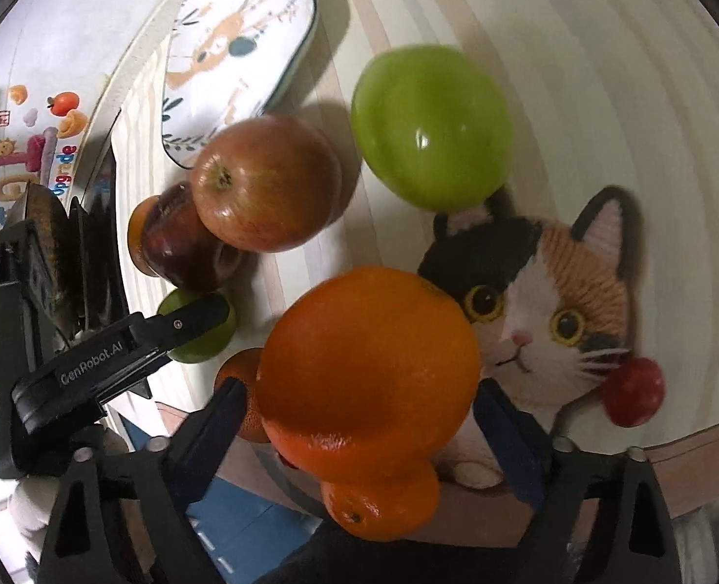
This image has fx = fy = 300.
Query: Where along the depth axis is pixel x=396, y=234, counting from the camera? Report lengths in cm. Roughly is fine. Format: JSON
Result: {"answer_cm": 13}
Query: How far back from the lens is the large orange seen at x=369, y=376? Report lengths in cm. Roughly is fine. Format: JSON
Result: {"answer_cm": 8}
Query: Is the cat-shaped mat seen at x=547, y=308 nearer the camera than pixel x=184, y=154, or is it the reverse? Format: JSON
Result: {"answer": "cat-shaped mat seen at x=547, y=308"}
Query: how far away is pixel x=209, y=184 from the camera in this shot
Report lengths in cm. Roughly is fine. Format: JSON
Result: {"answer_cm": 10}
